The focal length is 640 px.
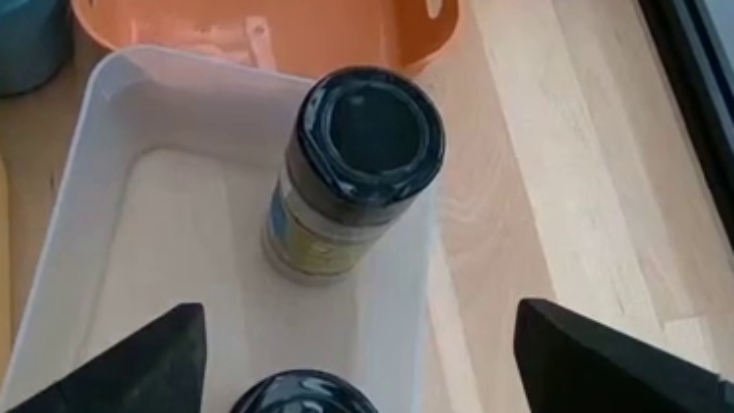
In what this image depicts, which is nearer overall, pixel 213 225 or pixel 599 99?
pixel 213 225

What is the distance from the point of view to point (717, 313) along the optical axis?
32.1cm

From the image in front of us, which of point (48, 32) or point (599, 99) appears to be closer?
point (48, 32)

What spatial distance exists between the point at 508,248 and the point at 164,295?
0.520 feet

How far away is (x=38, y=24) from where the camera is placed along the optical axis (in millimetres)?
225

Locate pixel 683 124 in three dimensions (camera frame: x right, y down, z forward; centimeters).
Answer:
(16.6, -4.3, 35.6)

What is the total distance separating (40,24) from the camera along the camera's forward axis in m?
0.225

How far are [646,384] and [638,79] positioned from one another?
12.43 inches

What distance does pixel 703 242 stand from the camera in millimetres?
334

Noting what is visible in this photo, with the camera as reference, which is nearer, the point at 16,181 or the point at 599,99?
the point at 16,181

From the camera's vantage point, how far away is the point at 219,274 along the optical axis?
0.267 metres

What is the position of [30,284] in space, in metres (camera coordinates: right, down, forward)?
(-0.140, 0.032, 0.249)

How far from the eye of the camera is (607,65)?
0.356 m

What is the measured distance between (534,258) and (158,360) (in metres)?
0.251

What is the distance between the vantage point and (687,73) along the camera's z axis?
353 mm

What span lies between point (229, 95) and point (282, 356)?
109 millimetres

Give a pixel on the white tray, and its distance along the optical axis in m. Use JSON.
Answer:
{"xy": [158, 211], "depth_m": 0.270}

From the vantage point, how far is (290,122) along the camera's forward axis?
0.259 m
